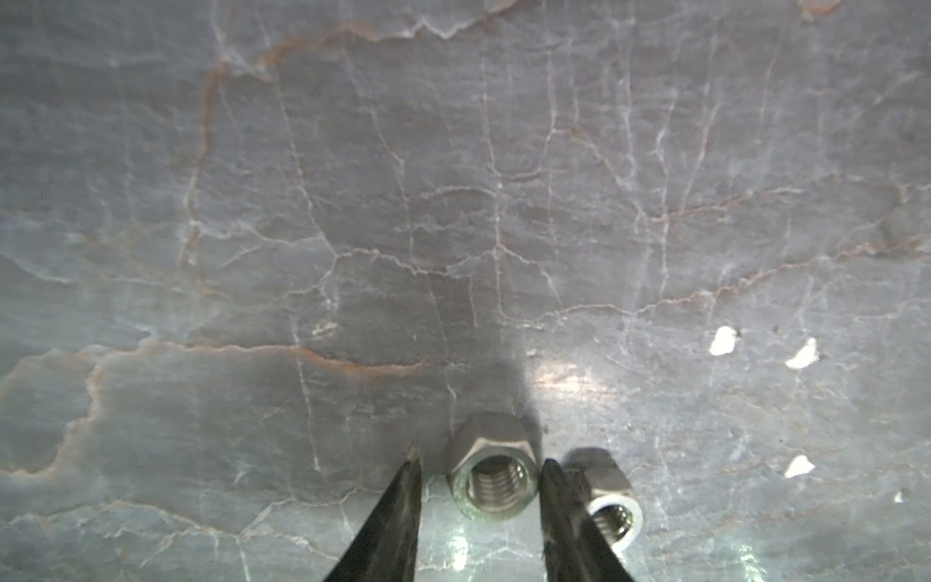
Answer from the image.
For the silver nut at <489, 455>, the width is 2.5 cm.
